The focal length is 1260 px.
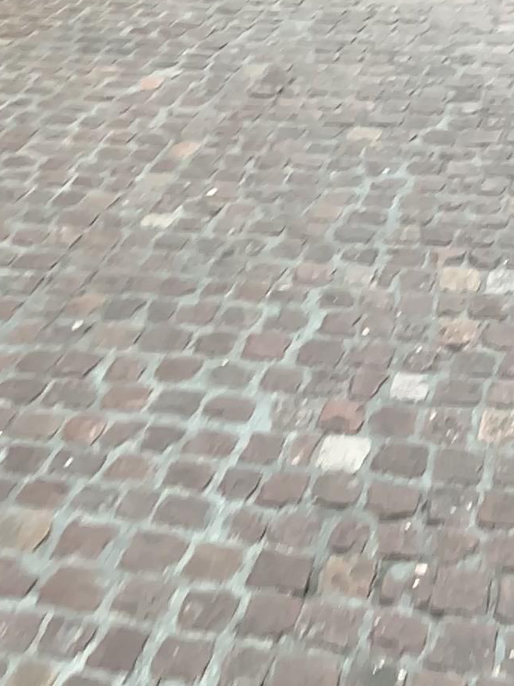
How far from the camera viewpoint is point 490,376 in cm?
257

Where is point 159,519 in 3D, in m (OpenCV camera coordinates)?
(-0.17, 0.31, 2.31)

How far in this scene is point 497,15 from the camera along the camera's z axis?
175 inches

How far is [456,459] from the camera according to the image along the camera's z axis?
7.74 ft

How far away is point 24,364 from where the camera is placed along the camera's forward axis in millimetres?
2771

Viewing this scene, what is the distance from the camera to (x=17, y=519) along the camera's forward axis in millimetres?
2342

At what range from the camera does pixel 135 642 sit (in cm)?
205

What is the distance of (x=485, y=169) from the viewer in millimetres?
3376

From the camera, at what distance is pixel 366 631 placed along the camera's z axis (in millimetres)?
2023

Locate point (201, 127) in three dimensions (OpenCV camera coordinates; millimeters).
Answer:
(-170, -648, 3788)

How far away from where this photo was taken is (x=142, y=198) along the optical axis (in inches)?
134

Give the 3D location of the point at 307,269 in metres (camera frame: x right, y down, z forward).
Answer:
(0.12, -0.17, 3.00)
